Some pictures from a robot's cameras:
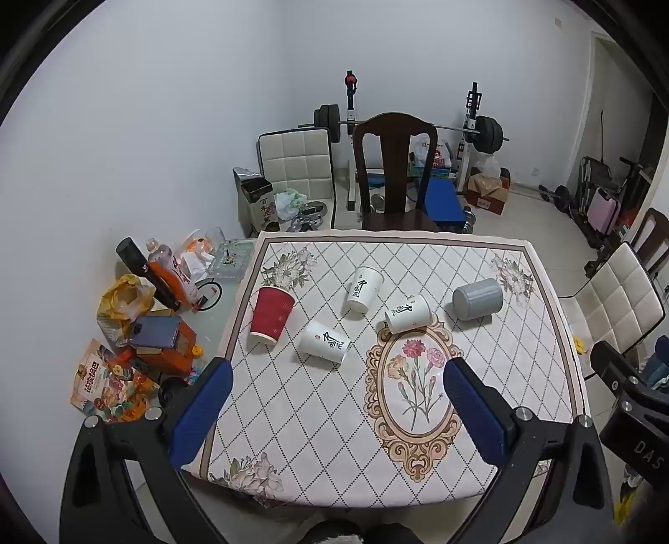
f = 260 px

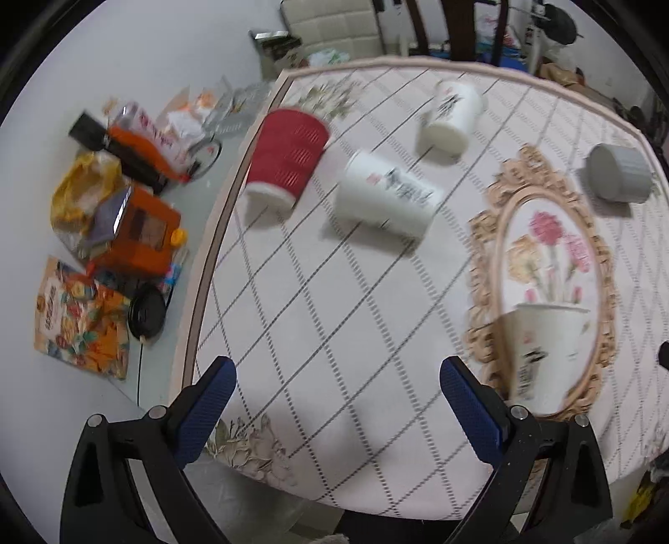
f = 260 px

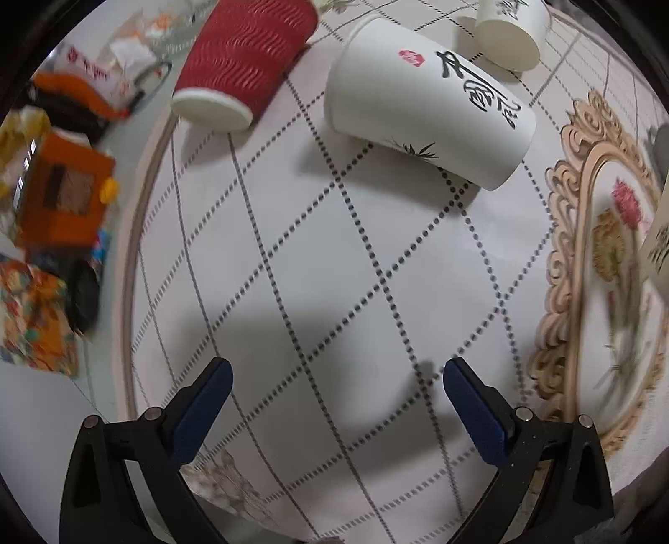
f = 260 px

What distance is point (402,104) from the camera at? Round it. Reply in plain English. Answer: 3 in.
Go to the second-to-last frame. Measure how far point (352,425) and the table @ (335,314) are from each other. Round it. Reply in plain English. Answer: ~4 in
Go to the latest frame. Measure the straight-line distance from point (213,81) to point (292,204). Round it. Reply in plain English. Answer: 4 in or so.
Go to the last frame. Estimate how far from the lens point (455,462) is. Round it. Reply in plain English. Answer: 5 in from the camera.
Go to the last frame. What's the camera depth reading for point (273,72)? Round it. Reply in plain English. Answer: About 5 in.
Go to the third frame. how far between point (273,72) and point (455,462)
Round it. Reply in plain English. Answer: Best guess: 11 in.
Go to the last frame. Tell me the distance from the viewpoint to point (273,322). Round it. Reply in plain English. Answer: It's 6 in away.
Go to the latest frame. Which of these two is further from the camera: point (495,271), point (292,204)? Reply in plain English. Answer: point (292,204)
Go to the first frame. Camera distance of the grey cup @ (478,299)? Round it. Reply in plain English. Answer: 19 in from the camera.
